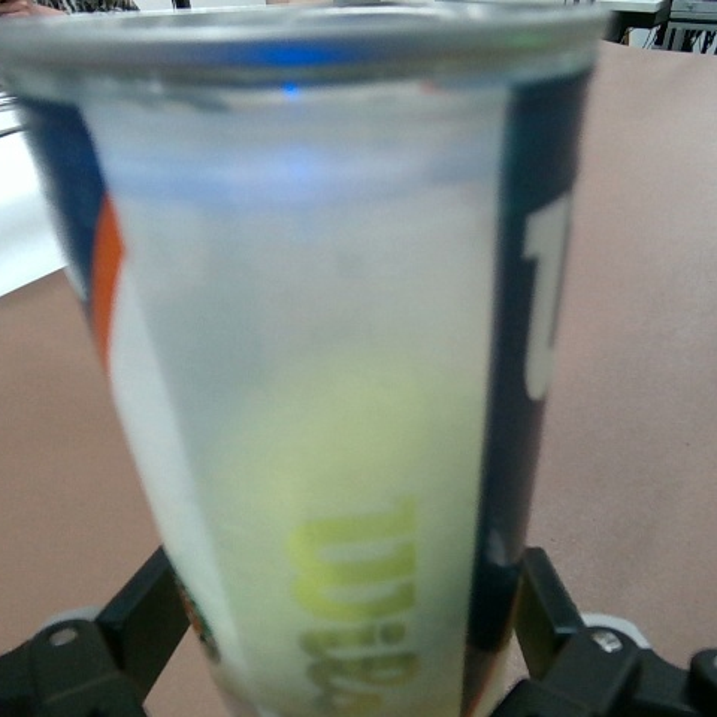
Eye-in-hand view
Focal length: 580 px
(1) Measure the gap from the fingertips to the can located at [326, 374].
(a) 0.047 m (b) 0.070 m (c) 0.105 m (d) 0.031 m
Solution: (c) 0.105 m
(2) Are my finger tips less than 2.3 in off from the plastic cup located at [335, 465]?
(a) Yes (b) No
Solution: (b) No
